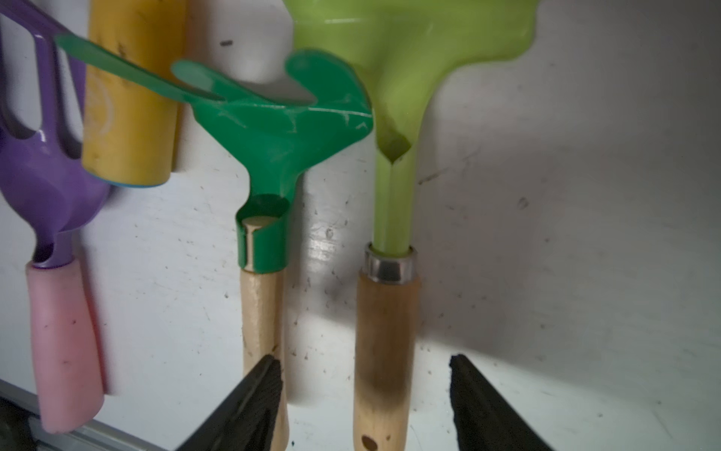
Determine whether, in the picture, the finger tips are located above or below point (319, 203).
below

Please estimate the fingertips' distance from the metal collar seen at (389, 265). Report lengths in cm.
~4.0 cm

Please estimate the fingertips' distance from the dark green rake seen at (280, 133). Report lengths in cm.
~8.5 cm

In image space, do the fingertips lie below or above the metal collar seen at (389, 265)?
below

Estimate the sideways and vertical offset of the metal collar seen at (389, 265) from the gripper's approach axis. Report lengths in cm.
1.0 cm to the right, then 3.7 cm up

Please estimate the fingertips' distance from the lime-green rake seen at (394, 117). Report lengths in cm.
~8.5 cm

